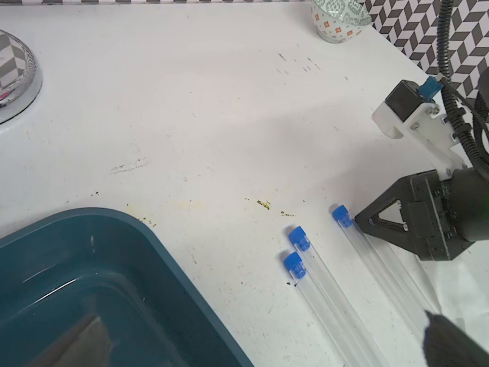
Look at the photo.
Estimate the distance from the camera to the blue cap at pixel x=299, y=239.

About 310 mm.

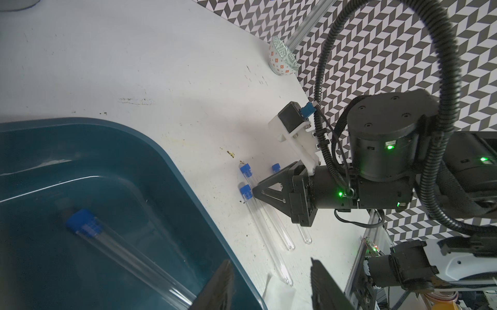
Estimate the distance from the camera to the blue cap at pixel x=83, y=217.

About 146 mm.

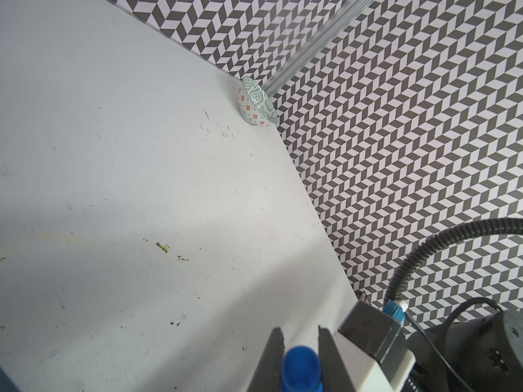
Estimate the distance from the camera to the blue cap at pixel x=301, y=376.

About 71 mm.

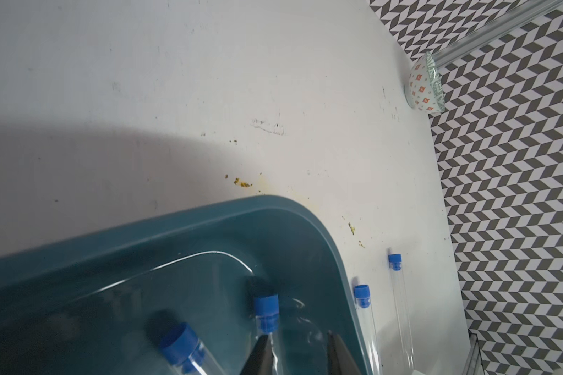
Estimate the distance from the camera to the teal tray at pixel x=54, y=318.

About 95 mm.

